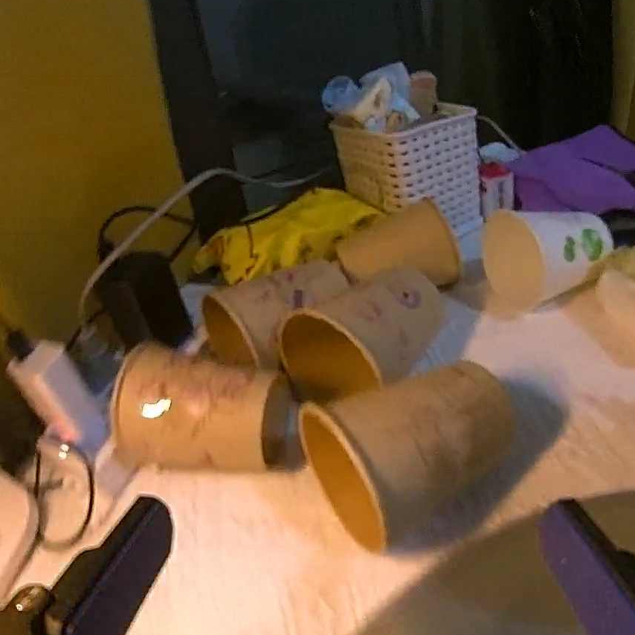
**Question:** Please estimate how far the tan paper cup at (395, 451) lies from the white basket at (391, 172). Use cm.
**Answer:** 24.9

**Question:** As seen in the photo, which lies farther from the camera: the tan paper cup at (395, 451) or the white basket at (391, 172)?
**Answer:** white basket

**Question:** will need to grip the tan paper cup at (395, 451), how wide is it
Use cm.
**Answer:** 5.5

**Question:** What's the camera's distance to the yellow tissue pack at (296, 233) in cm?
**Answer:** 32.0

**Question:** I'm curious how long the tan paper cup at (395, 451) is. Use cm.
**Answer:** 9.1

